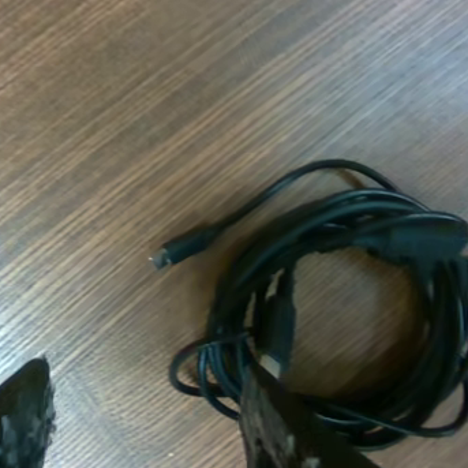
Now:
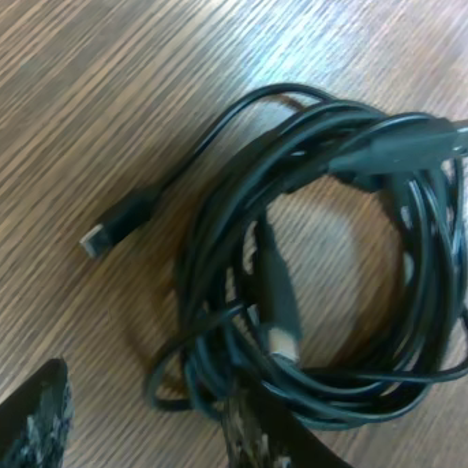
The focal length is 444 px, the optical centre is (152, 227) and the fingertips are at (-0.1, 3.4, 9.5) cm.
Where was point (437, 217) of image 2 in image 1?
[457, 300]
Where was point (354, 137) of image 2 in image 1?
[376, 223]
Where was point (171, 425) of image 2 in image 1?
[188, 404]
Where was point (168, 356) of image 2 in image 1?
[186, 354]
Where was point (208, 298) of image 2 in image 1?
[226, 322]
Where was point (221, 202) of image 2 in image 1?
[256, 253]
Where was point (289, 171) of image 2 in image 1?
[324, 237]
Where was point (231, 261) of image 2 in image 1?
[255, 296]
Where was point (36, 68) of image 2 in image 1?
[143, 125]
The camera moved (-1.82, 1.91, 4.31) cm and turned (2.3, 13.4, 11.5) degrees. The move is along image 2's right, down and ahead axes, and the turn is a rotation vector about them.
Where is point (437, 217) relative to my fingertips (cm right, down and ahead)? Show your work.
In image 1: (457, 300)
Lens distortion: small
With the camera's turn undone = (457, 300) rotated by (-2.3, -13.4, -11.5) degrees = (333, 263)
Shift in x = 333 - 437 = -104 px
Pixels from centre = 333 - 152 = 181 px
Depth = (focal length * move right - pixels from centre * move ahead) / shift = (444 * (-1.82) - 181 * 4.31) / (-104) = (-808.08 - 780.11) / (-104) = -1588.19 / (-104) = 15.3 cm
Right of the camera = (x - centre x) * depth / focal length = (437 - 152) * 15.3 / 444 = 9.8 cm
Down from the camera = (y - centre y) * depth / focal length = (217 - 227) * 15.3 / 444 = -0.3 cm
Offset = (right, down, depth) - fingertips = (9.8, -0.3, 15.3) - (-0.1, 3.4, 9.5) = (9.9, -3.7, 5.8) cm
Would the fingertips close on that exact spot? no
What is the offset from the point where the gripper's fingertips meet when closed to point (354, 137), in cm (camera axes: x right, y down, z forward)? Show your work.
In image 1: (376, 223)
Lens distortion: small
With the camera's turn undone = (376, 223) rotated by (-2.3, -13.4, -11.5) degrees = (255, 209)
Shift in x = 255 - 354 = -99 px
Pixels from centre = 255 - 152 = 103 px
Depth = (focal length * move right - pixels from centre * move ahead) / shift = (444 * (-1.82) - 103 * 4.31) / (-99) = (-808.08 - 443.93) / (-99) = -1252.01 / (-99) = 12.6 cm
Right of the camera = (x - centre x) * depth / focal length = (354 - 152) * 12.6 / 444 = 5.7 cm
Down from the camera = (y - centre y) * depth / focal length = (137 - 227) * 12.6 / 444 = -2.6 cm
Offset = (right, down, depth) - fingertips = (5.7, -2.6, 12.6) - (-0.1, 3.4, 9.5) = (5.8, -6.0, 3.1) cm
Would the fingertips close on that exact spot? no
